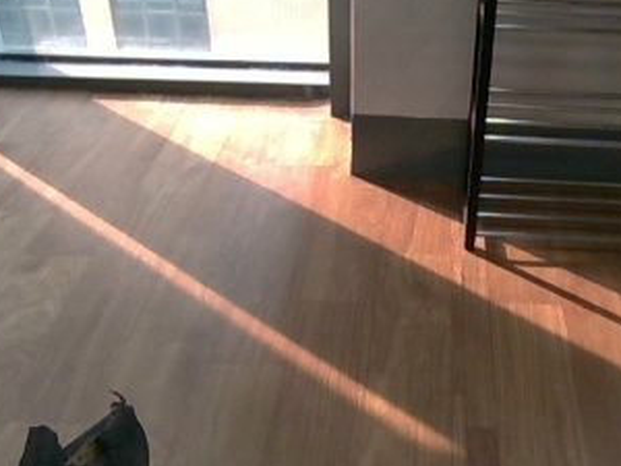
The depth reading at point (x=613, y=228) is 1210 millimetres.
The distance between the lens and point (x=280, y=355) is 1009 millimetres.
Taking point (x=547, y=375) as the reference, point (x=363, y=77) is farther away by 366 millimetres.
